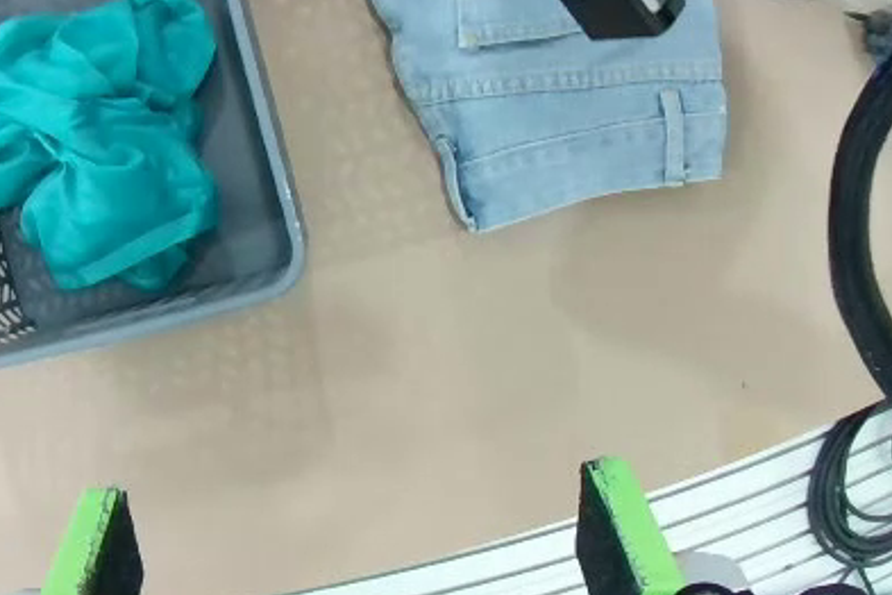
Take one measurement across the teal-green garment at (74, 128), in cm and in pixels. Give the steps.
Actual size ≈ 16.1 cm
Opposite edges: (73, 15), (77, 288)
Size in the image = sqrt((77 - 73)^2 + (288 - 15)^2) = 273 px
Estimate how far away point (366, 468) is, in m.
0.518
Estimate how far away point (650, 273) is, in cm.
50.2
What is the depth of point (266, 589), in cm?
52.4
